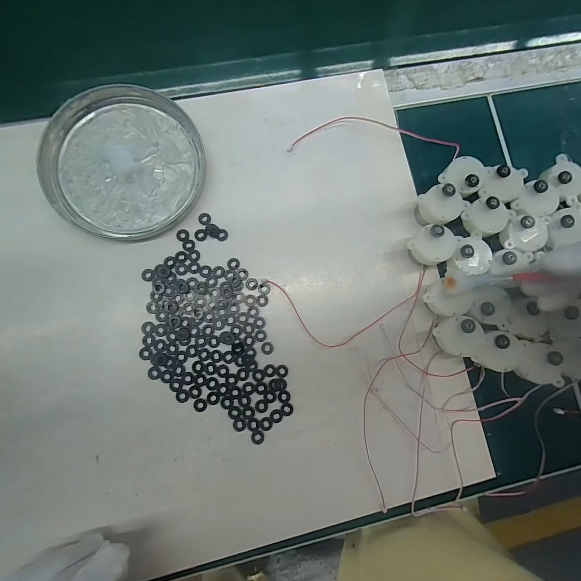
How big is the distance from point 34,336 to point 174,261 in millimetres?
126

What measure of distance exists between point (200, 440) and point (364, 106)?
0.33 meters

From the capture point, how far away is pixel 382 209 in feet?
0.82

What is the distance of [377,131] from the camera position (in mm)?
252

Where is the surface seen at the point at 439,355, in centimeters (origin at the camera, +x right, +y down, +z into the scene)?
(13.0, 5.7, 23.7)

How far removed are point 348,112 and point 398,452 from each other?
301mm

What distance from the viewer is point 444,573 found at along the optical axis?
7.17 inches

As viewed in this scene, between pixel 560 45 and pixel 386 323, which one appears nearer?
pixel 386 323

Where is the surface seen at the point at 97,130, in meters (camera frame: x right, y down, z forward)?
(-0.169, -0.140, 0.237)

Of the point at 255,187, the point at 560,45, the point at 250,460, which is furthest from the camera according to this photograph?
the point at 560,45

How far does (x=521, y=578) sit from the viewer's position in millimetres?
180

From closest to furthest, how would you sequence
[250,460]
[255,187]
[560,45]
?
[250,460] → [255,187] → [560,45]

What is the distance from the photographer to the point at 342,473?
0.22 metres

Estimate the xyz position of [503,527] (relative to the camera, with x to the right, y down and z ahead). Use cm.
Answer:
(71.7, 80.0, 91.7)

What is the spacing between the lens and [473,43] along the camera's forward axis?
0.28 metres

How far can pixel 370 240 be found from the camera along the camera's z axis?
9.61 inches

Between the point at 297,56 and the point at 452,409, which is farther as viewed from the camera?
the point at 297,56

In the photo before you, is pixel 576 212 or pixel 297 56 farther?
pixel 297 56

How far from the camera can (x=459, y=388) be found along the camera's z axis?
23.7 centimetres

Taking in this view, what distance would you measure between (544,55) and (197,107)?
347 millimetres

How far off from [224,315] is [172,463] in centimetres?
12.3

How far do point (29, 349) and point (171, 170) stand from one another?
186mm

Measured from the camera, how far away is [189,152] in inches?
9.52
